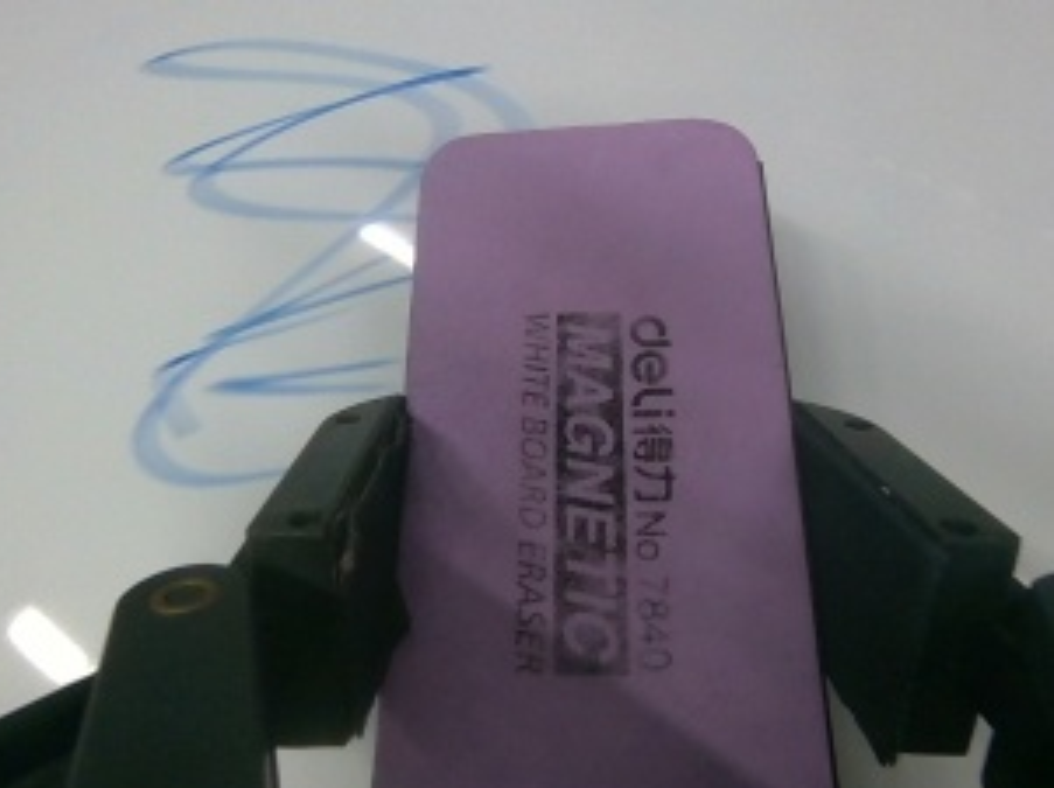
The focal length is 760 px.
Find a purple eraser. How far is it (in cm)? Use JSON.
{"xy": [604, 702], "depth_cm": 7.9}
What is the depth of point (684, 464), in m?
0.09
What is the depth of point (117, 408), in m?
0.14
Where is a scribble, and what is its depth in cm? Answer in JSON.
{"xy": [264, 369], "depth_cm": 13.8}
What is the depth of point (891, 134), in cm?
14.3
